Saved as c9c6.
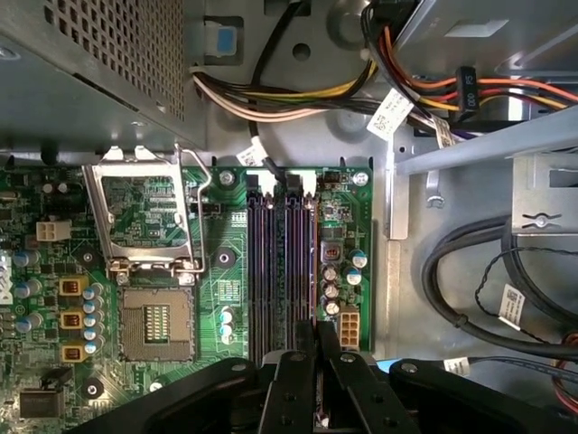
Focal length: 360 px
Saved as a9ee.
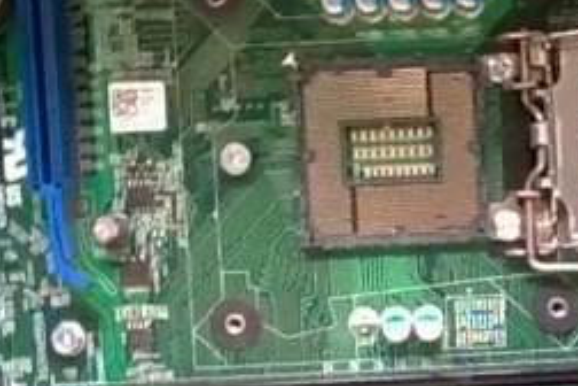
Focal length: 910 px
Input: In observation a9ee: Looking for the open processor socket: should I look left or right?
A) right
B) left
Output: A
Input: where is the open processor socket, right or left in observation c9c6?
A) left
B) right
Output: A
